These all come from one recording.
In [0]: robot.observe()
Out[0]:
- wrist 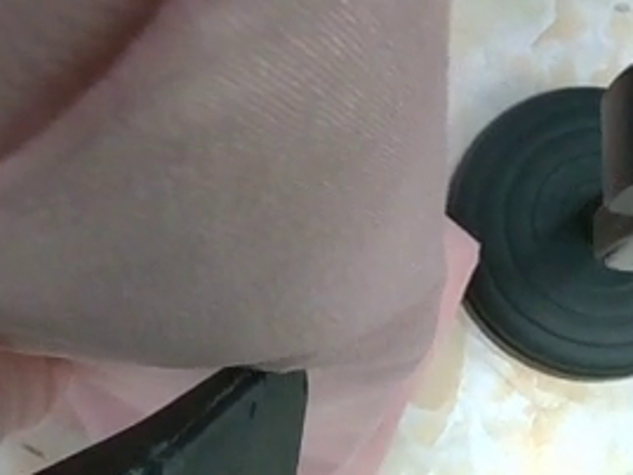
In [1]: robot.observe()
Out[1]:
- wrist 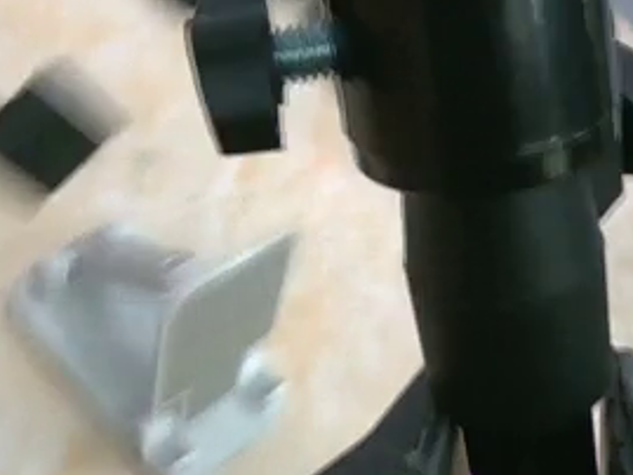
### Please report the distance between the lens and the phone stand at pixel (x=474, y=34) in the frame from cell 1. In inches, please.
3.6

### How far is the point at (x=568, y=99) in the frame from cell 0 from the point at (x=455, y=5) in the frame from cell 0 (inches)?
2.4

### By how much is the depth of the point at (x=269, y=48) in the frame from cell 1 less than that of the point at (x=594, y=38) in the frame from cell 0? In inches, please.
11.9

